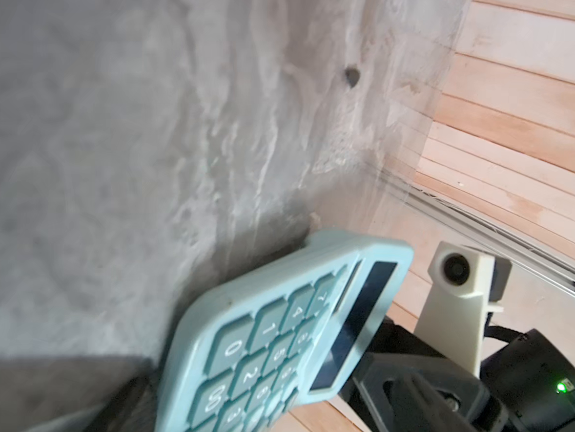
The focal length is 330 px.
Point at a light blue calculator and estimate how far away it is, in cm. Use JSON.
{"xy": [271, 341], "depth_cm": 10.8}
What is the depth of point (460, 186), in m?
0.585
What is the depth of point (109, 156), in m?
0.052
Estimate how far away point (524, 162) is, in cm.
43.4
